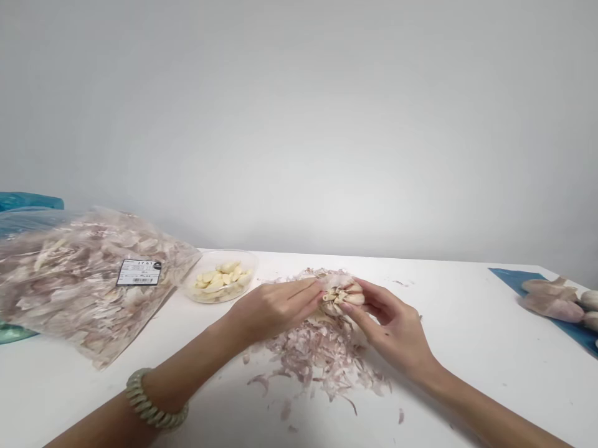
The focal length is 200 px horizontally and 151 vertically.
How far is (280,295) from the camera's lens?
0.196 metres

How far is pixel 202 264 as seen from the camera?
1.442 feet

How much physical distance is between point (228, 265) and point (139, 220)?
195 millimetres

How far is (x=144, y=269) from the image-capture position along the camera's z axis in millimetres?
292

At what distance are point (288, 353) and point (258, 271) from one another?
0.695 feet

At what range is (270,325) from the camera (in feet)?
0.626

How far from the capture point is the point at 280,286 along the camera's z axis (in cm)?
21.4

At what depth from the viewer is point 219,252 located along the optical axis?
49.7 centimetres

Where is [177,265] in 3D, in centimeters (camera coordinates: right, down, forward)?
(-20.8, 9.5, 34.8)

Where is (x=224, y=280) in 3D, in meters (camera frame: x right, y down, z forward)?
(-0.122, 0.123, 0.330)

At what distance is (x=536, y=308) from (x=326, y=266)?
38.0cm

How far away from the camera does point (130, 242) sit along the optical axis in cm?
29.9

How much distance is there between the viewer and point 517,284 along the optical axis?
40.8cm

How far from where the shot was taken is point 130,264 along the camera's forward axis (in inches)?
11.10

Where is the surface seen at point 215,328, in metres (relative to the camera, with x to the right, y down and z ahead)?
(-0.083, 0.141, 0.203)

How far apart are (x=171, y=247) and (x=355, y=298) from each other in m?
0.319

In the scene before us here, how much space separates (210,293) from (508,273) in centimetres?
65.7

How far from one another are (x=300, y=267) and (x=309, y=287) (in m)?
0.218
